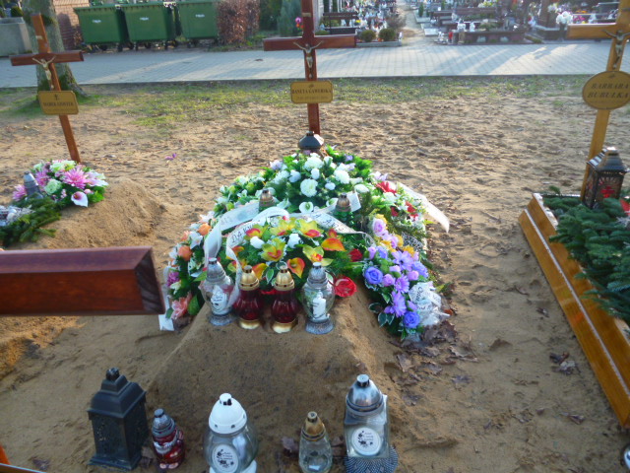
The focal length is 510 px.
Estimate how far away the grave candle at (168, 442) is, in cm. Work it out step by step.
Edges: (161, 408), (170, 469)
Actual size: about 18.1 cm
Size in pixels = sqrt((170 - 161)^2 + (469 - 408)^2) = 62 px
Distance = focal length * actual size / size in pixels = 510 * 18.1 / 62 = 148.9 cm
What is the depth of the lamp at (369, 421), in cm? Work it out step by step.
Edges: (362, 373), (366, 458)
Actual size: about 24.5 cm
Size in pixels = sqrt((366 - 362)^2 + (458 - 373)^2) = 85 px
Distance = focal length * actual size / size in pixels = 510 * 24.5 / 85 = 147.0 cm
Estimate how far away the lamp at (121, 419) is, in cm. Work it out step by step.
Edges: (115, 368), (120, 469)
Actual size: about 30.2 cm
Size in pixels = sqrt((120 - 115)^2 + (469 - 368)^2) = 101 px
Distance = focal length * actual size / size in pixels = 510 * 30.2 / 101 = 152.5 cm
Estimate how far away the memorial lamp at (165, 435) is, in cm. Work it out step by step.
Edges: (162, 408), (171, 469)
Actual size: about 18.0 cm
Size in pixels = sqrt((171 - 162)^2 + (469 - 408)^2) = 62 px
Distance = focal length * actual size / size in pixels = 510 * 18.0 / 62 = 148.1 cm
